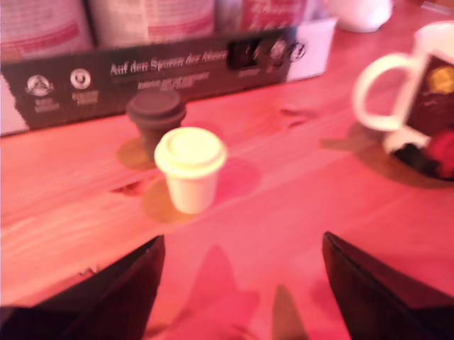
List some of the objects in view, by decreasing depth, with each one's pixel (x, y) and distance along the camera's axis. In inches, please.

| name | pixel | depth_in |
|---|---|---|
| white ceramic object | [355, 15] | 16.1 |
| white red can | [232, 15] | 10.4 |
| white red can | [117, 23] | 8.7 |
| black cardboard box | [59, 90] | 8.7 |
| white mug | [420, 127] | 8.0 |
| white red can | [30, 29] | 7.7 |
| small black cup | [154, 112] | 7.3 |
| white ceramic object | [190, 159] | 6.2 |

